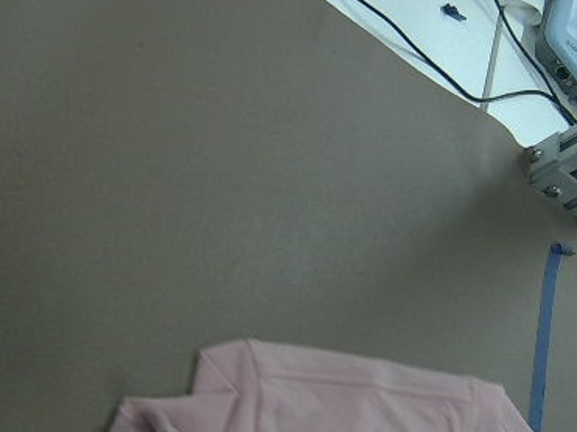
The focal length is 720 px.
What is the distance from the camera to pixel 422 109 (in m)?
0.46

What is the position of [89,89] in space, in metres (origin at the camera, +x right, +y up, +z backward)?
(-0.090, 0.057, -0.329)

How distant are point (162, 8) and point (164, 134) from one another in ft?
0.25

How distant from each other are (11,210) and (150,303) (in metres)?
0.07

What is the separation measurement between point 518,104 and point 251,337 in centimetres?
49.0

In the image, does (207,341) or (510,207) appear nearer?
(207,341)

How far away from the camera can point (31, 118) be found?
307 millimetres

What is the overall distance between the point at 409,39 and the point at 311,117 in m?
0.30

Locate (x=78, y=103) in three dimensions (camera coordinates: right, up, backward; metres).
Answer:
(-0.094, 0.050, -0.323)

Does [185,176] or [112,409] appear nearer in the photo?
[112,409]

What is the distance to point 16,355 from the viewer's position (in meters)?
0.26

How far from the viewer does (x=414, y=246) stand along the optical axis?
0.40 meters

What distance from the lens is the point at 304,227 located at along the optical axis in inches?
14.31

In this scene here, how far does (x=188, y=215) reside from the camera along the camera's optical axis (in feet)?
1.08

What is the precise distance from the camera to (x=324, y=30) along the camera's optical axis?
43.7cm

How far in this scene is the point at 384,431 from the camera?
336 millimetres

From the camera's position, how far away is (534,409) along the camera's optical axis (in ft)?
1.30

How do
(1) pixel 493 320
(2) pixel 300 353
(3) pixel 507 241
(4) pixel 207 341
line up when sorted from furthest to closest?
(3) pixel 507 241, (1) pixel 493 320, (2) pixel 300 353, (4) pixel 207 341

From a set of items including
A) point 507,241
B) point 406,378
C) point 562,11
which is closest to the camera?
point 406,378

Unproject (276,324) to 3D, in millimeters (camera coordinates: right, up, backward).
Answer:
(-6, -50, -329)

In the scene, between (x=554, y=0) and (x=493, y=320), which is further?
(x=554, y=0)

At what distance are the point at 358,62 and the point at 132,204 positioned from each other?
0.614 feet

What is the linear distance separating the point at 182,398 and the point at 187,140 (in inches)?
4.92
